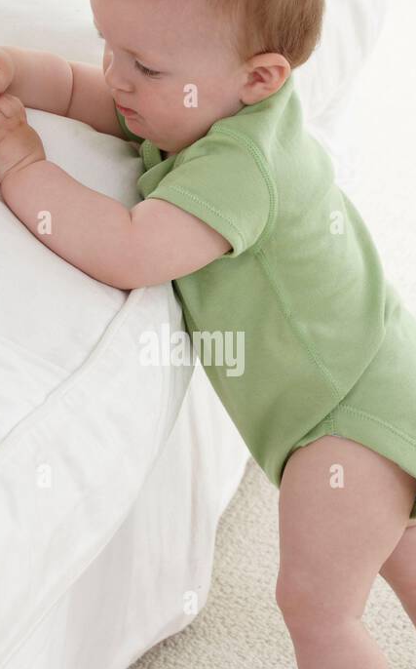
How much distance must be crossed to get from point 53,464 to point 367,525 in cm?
34

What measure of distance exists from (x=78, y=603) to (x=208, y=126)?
15.7 inches

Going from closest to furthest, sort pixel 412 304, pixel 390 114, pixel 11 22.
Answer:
pixel 11 22, pixel 412 304, pixel 390 114

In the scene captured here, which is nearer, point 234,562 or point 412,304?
point 234,562

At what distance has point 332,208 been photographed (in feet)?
3.58

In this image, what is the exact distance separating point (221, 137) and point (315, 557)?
1.14 ft

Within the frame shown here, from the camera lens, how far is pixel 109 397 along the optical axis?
3.04 feet

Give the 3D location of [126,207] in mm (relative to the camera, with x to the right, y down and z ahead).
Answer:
(-62, -97, 1038)

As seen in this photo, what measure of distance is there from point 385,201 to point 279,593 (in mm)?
1162

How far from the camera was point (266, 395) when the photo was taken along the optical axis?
109 cm

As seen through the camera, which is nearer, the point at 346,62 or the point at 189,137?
the point at 189,137

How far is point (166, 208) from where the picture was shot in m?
0.99

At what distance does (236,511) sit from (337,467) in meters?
0.46

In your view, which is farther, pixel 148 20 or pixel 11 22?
pixel 11 22

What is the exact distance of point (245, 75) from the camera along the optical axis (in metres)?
1.02

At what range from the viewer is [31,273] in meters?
0.95

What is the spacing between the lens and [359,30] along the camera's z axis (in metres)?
1.54

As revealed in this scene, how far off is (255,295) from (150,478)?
23 cm

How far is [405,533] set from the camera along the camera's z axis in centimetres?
118

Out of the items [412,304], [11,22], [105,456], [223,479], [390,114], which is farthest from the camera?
[390,114]

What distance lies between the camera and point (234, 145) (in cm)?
102

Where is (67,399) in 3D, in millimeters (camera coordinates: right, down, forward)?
(-92, 43, 892)

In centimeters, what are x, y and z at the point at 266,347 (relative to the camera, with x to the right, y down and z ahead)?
(5, 1, 108)
